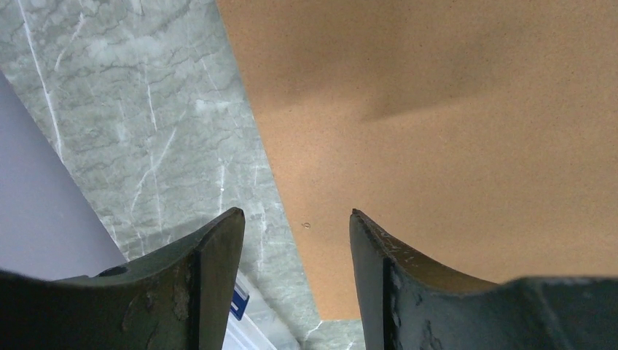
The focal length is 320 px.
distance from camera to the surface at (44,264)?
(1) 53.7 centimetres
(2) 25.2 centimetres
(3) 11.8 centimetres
(2)
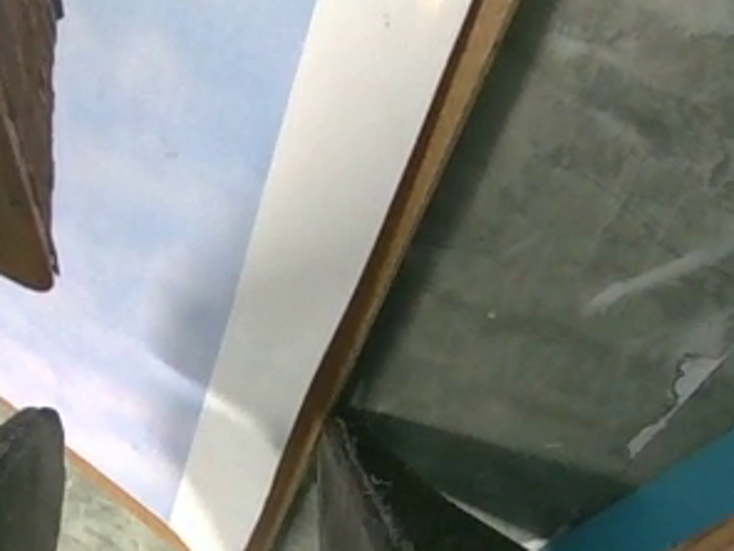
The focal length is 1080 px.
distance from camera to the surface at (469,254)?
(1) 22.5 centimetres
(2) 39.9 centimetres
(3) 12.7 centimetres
(3)
